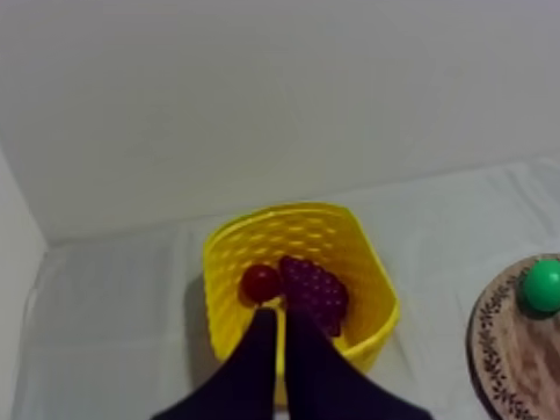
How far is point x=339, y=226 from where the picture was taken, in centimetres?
About 56.3 centimetres.

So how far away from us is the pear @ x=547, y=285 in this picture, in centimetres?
About 48.2 centimetres.

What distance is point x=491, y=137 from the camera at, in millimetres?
About 738 millimetres.

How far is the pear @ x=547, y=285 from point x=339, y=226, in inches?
About 11.1 inches.

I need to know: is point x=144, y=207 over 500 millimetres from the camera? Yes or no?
Yes.

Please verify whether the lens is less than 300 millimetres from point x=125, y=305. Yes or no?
No.

